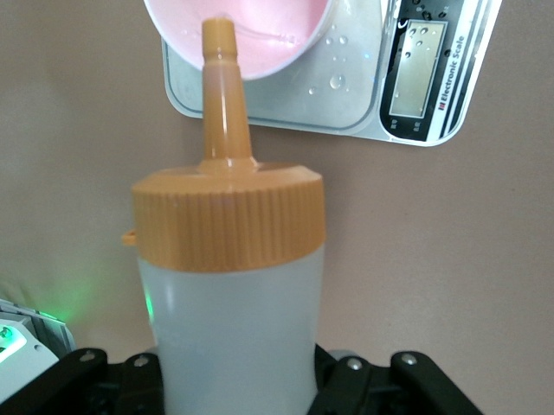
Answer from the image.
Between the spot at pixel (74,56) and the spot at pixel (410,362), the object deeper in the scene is the spot at pixel (74,56).
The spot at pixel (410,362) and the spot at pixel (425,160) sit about 7 inches from each other.
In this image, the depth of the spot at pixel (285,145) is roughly 11 inches.
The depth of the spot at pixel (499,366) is 12 inches.
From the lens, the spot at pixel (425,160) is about 10 inches away.
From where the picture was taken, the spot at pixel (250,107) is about 9 inches away.
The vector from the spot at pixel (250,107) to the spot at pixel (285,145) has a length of 2 inches.
